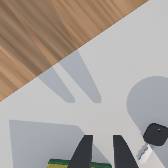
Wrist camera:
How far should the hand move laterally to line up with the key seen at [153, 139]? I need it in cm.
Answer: 4.9 centimetres to the right, approximately.
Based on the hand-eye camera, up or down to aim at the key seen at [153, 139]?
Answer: I'd say down.
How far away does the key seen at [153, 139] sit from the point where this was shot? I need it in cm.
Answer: I'd say 18.1 centimetres.
